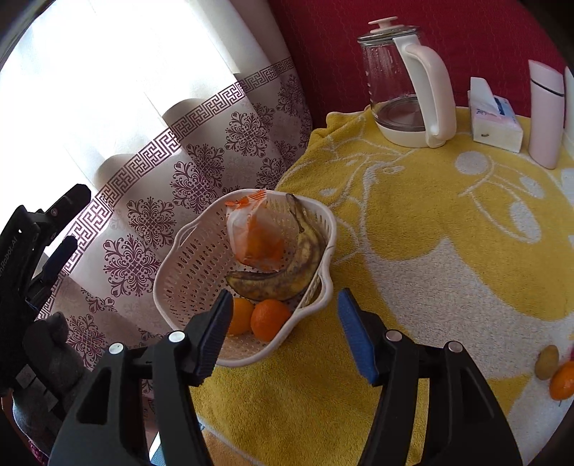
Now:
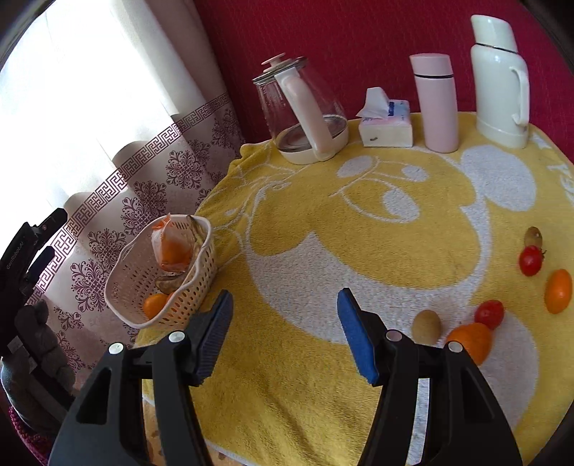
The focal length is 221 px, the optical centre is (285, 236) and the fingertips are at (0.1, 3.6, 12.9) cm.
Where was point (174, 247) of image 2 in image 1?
[263, 236]
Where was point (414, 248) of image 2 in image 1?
[540, 275]
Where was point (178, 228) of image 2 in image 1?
[271, 210]
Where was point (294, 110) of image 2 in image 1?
[418, 82]
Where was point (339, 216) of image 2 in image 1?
[472, 222]
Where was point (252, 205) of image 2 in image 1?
[360, 188]
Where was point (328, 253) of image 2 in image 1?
[467, 268]
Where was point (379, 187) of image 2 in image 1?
[506, 195]
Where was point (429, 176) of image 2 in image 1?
[544, 194]
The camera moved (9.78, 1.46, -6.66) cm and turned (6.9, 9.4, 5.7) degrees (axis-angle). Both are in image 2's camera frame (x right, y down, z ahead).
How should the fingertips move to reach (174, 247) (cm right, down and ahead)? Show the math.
Match in image 1: (263, 236)
Lens distortion: too large to triangulate
Depth ≈ 27.5 cm
Right of the camera ≈ -15.1 cm
Down from the camera ≈ 1.6 cm
Offset = (right, down, depth) - fingertips = (-15.1, 1.6, 27.5) - (0.1, 3.6, 12.9) = (-15.2, -2.0, 14.6) cm
Between the fingers? no
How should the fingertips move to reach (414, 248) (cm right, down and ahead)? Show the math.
Match in image 1: (540, 275)
Lens distortion: too large to triangulate
Depth ≈ 19.8 cm
Right of the camera ≈ 13.3 cm
Down from the camera ≈ 1.3 cm
Offset = (right, down, depth) - fingertips = (13.3, 1.3, 19.8) - (0.1, 3.6, 12.9) = (13.2, -2.3, 6.9) cm
Between the fingers? no
